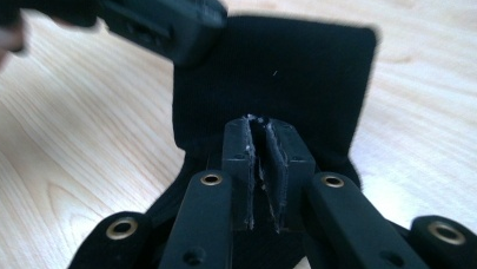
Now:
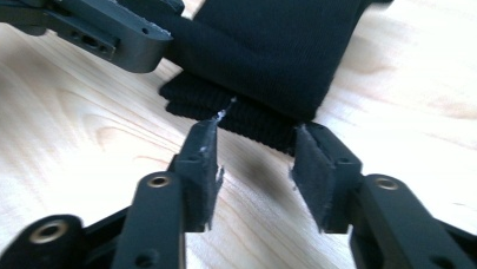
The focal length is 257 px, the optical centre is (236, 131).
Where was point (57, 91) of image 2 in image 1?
[46, 185]
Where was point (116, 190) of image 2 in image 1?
out of view
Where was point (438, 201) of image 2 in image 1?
out of view
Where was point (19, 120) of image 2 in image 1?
[9, 218]
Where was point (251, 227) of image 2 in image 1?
out of view
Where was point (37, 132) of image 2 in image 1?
[25, 233]
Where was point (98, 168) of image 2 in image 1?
out of view
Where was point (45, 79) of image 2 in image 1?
[37, 171]
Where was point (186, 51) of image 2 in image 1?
moved
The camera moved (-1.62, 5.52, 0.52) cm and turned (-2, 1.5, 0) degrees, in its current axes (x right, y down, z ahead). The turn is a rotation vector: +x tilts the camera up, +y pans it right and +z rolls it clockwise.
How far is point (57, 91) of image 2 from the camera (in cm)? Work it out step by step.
Same point in image 1: (46, 185)
Lens distortion: small
Without the rotation = (46, 185) rotated by (2, -1.5, 0) degrees = (37, 177)
Disparity in y = 177 - 91 = 86 px
Pixels from centre = 177 - 131 = 46 px
Depth = (focal length · move down - pixels from centre · move ahead) / disparity = (257 · 5.52 - 46 · 0.52) / 86 = (1418.64 - 23.92) / 86 = 1394.72 / 86 = 16.2 cm
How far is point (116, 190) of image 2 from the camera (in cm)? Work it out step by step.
Same point in image 1: out of view, so can't triangulate
Estimated depth ≈ 12.5 cm
